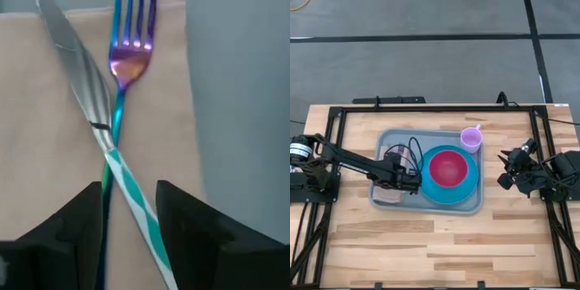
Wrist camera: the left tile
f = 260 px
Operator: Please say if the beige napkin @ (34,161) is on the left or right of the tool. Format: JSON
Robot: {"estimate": "left"}
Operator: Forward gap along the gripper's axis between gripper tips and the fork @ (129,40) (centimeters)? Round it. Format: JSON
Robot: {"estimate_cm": 7}
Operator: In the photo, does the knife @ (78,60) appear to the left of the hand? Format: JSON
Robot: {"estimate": true}
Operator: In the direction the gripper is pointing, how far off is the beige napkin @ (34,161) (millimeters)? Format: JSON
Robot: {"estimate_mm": 37}
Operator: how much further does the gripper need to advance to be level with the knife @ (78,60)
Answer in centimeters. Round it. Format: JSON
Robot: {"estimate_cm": 6}
